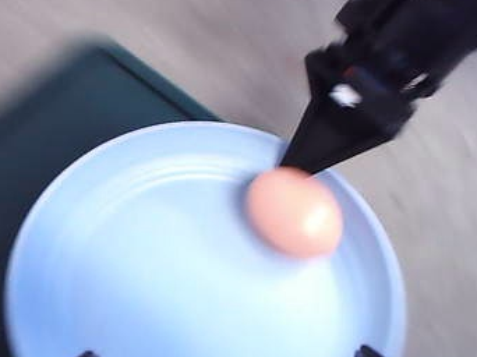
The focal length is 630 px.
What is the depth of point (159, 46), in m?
0.503
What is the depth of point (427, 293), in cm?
43.3
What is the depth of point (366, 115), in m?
0.331
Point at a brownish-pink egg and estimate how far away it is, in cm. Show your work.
Position in the image: (294, 212)
Edge pixels: (253, 182), (338, 243)
Apparent size = √((338 − 253)² + (243 − 182)²) = 105 px
Real size ≈ 5.8 cm
Depth = focal length × real size / apparent size = 630 × 5.8 / 105 = 34.8 cm
